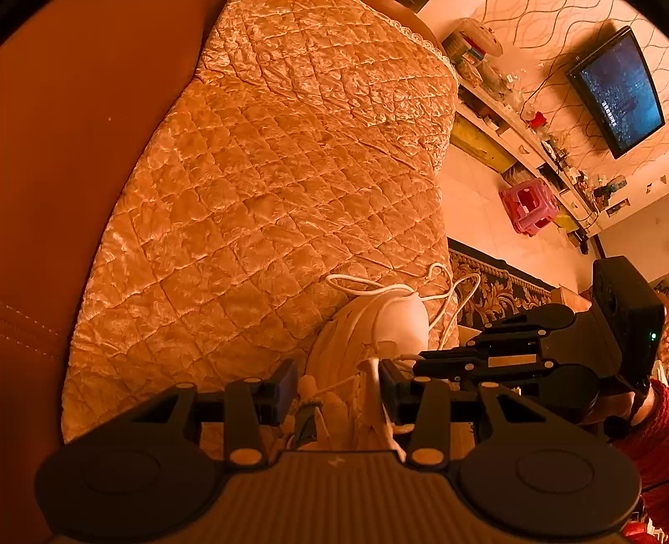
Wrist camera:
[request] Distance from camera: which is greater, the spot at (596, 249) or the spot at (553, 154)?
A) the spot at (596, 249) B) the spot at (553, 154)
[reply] A
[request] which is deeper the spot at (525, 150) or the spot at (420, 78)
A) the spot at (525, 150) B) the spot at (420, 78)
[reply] A
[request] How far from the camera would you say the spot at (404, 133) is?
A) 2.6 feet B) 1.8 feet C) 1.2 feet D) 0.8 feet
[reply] B
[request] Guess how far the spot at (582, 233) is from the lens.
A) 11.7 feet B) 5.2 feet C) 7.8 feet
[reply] C
